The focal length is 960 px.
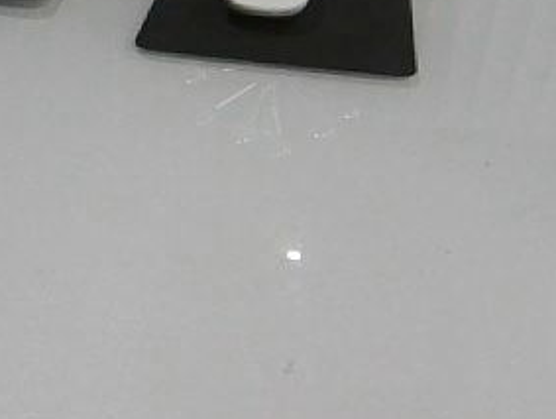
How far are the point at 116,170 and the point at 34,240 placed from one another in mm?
67

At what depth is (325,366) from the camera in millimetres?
350

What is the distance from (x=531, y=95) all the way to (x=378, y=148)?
4.72 inches

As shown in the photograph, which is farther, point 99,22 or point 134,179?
point 99,22

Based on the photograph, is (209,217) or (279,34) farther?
(279,34)

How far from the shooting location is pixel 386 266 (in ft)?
1.333

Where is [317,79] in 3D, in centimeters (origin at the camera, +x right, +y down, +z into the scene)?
(2.2, -7.3, 55.0)

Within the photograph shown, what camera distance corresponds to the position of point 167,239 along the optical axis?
408 millimetres

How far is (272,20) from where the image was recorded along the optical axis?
608 mm

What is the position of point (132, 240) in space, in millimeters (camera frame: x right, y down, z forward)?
(-61, 13, 404)

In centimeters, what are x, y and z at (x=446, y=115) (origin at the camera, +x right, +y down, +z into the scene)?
(9.0, -5.0, 52.8)

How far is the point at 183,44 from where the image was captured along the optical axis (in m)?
0.570

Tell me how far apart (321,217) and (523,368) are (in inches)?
4.59

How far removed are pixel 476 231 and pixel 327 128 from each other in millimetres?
106

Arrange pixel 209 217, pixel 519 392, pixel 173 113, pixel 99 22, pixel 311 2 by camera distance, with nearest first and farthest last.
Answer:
pixel 519 392 → pixel 209 217 → pixel 173 113 → pixel 99 22 → pixel 311 2

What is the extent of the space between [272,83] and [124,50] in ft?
0.295

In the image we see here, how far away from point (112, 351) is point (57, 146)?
0.490 feet

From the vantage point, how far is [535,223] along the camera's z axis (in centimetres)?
44.5

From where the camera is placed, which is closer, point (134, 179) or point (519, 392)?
point (519, 392)

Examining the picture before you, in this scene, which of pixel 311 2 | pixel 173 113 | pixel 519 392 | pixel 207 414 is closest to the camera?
pixel 207 414

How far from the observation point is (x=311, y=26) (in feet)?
1.987

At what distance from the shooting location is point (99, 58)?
547 mm

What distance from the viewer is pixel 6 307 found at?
0.360 m
